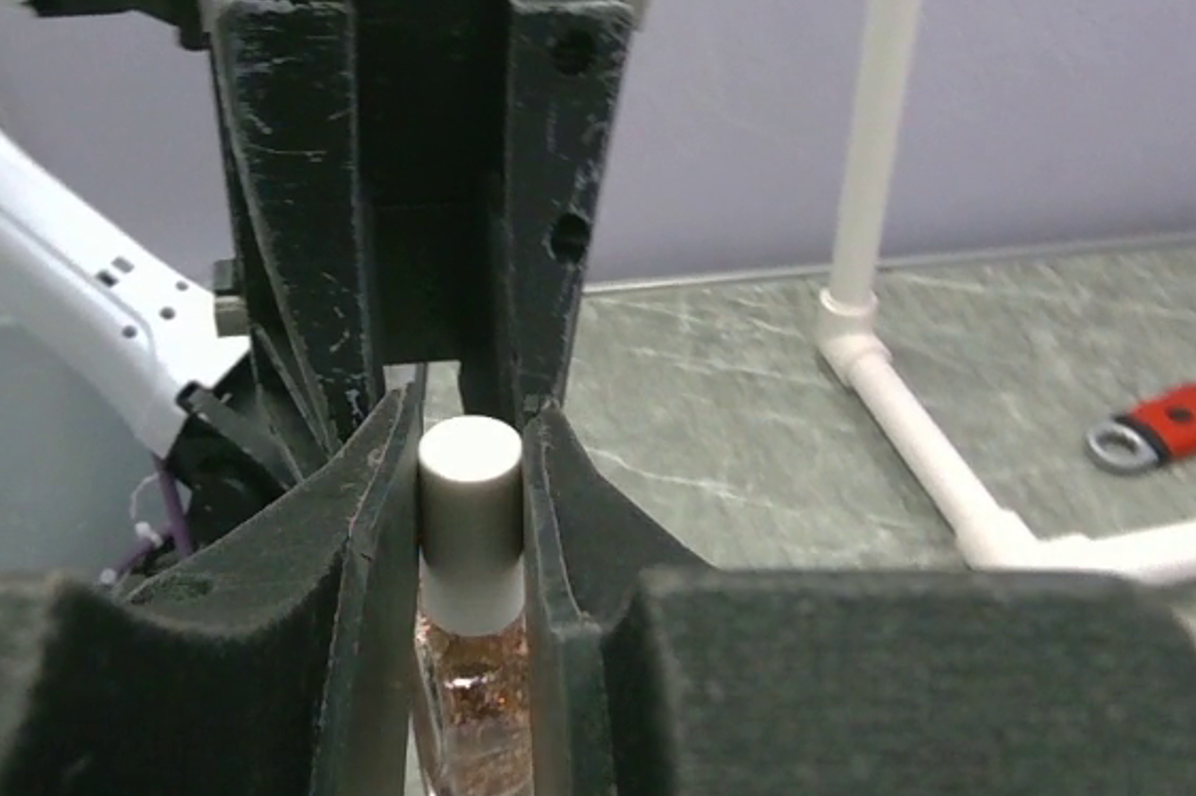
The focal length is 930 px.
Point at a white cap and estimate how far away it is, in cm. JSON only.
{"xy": [469, 452], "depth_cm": 12.9}
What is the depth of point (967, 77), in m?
0.638
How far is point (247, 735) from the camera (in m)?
0.053
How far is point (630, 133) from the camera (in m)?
0.661
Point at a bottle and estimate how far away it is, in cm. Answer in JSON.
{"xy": [469, 722], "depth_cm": 13.9}
